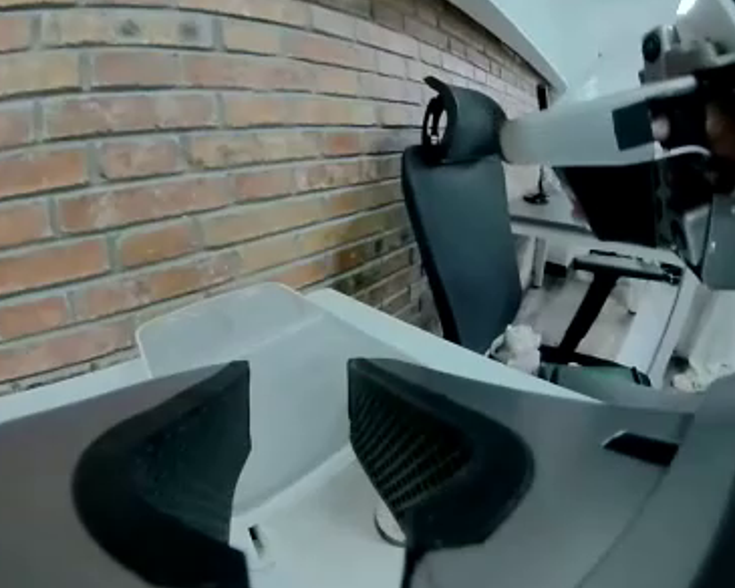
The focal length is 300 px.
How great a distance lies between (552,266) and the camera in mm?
2324

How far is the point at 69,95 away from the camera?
18.3cm

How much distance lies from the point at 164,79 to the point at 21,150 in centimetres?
19.7

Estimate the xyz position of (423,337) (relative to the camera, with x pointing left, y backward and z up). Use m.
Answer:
(-0.079, -0.446, -0.061)

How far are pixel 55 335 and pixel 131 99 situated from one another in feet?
1.05

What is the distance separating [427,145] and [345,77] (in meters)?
0.20

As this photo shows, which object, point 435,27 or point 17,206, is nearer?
point 17,206

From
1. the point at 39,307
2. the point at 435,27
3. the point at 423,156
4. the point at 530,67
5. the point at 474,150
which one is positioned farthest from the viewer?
the point at 530,67

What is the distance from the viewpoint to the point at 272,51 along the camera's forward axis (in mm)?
351

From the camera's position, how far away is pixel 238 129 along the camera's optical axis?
360 mm

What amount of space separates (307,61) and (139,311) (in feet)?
1.56

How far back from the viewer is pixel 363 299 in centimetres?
70.4

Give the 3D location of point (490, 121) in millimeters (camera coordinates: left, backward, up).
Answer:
(-287, -596, 359)

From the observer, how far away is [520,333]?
2.376 feet

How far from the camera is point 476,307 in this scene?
24.18 inches

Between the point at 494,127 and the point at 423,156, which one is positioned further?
the point at 494,127

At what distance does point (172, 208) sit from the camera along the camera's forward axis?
1.082 ft

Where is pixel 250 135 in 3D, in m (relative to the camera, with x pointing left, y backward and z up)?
(0.166, -0.378, 0.229)

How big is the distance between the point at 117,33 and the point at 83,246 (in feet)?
0.90

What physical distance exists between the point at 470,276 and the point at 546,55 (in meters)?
1.34

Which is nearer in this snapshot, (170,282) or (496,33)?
(170,282)

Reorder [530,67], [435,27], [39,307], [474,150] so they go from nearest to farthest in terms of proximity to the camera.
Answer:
1. [39,307]
2. [474,150]
3. [435,27]
4. [530,67]

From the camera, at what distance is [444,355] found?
411 millimetres
